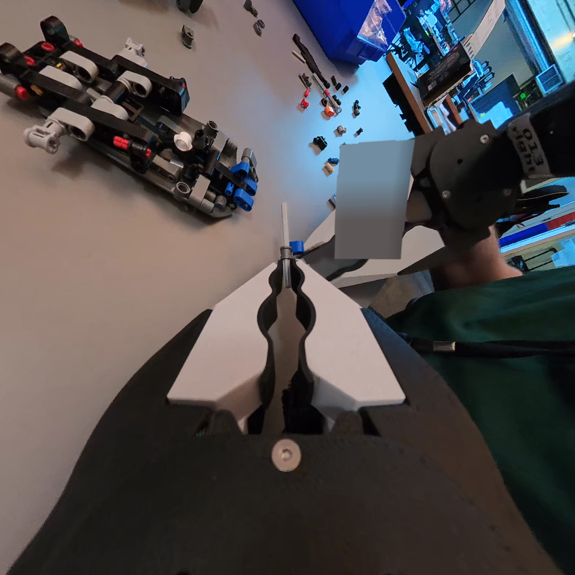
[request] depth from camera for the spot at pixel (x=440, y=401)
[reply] Its depth is about 63 millimeters.
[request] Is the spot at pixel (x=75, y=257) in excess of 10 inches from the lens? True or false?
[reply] false
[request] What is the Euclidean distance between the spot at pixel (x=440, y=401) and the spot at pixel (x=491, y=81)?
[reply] ~7326 millimeters
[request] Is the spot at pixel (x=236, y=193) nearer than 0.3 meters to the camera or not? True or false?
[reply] true
